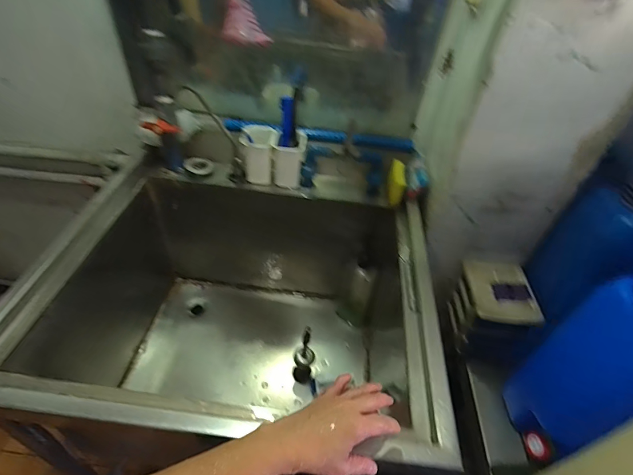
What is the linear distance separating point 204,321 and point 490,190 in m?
0.853

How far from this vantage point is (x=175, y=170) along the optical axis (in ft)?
3.181

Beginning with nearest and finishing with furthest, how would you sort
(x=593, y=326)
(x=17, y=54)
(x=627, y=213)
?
(x=593, y=326) → (x=627, y=213) → (x=17, y=54)

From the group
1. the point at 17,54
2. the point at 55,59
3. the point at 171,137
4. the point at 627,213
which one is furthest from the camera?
the point at 55,59

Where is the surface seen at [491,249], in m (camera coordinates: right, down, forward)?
(0.418, 0.028, 0.880)

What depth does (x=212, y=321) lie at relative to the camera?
1.116 m

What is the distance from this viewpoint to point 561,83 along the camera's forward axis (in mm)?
602

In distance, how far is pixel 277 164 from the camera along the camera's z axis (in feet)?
2.955

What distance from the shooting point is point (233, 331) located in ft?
3.601

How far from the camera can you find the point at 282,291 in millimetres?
1207

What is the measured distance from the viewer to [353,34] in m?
1.584

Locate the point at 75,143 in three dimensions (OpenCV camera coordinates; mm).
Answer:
(-954, -372, 1460)

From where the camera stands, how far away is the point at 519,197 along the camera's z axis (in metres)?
0.759

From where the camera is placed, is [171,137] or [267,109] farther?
[267,109]

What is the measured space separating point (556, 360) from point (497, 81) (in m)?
0.489

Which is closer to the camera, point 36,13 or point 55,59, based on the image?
point 36,13

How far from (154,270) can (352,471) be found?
880mm

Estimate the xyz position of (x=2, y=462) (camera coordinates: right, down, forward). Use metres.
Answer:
(-1.019, 0.731, 1.199)

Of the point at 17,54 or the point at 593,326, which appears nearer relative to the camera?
the point at 593,326

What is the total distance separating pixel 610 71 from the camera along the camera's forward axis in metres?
0.584

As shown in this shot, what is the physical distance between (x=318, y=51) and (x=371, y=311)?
71.8cm

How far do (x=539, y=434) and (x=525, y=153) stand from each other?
525mm

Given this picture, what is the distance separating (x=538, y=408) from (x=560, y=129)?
0.505m
